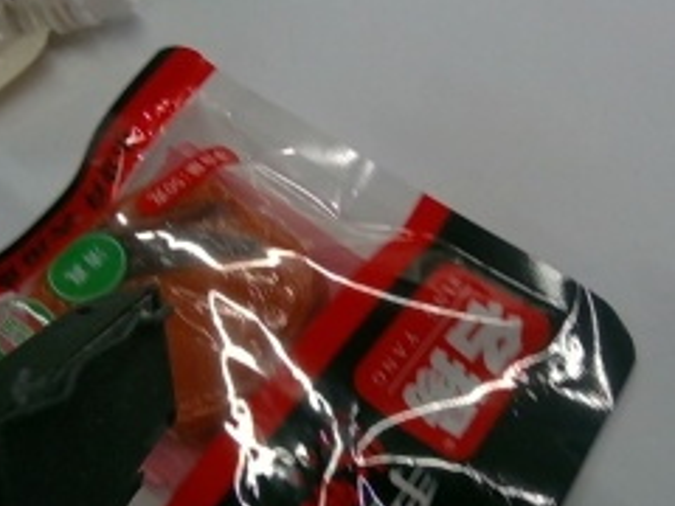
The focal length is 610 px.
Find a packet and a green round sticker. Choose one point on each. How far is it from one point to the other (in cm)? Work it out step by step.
Packet: pixel (400, 366), depth ≈ 14.0 cm
Green round sticker: pixel (85, 271), depth ≈ 13.6 cm
Difference across the image ≈ 7.3 cm
Depth difference = 14.0 − 13.6 = 0.4 cm
Total distance = √(difference across the image² + depth difference²) = √(7.3² + 0.4²) = 7.3 cm
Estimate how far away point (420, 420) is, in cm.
13.6
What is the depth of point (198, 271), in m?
0.140
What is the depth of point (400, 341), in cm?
14.2
